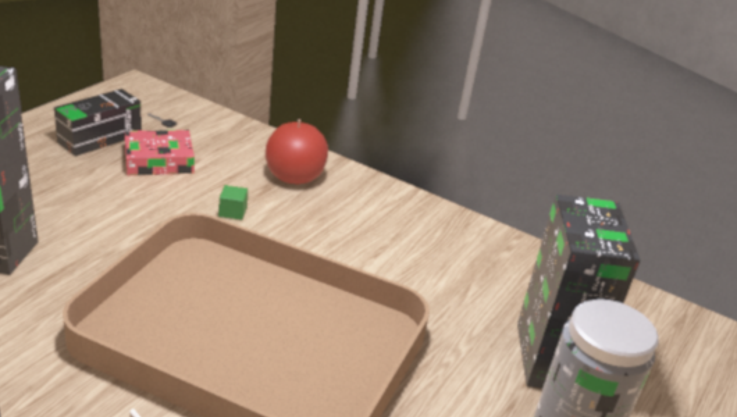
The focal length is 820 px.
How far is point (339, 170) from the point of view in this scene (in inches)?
44.27

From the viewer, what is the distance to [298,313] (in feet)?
2.82

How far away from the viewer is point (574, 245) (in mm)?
732

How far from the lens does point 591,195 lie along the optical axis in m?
2.46

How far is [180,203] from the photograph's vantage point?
100.9cm

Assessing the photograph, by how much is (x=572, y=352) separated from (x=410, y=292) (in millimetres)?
225

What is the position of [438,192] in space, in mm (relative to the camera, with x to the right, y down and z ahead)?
(200, -45, 2367)

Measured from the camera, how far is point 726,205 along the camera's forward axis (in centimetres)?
250.6

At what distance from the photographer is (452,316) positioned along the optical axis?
0.89 metres

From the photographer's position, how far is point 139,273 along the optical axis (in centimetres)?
88.1

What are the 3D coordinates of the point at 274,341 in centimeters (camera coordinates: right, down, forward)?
(-9.5, 13.4, 81.8)

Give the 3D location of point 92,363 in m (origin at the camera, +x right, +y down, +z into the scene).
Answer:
(-0.261, 0.146, 0.757)

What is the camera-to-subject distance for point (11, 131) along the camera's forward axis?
807 millimetres
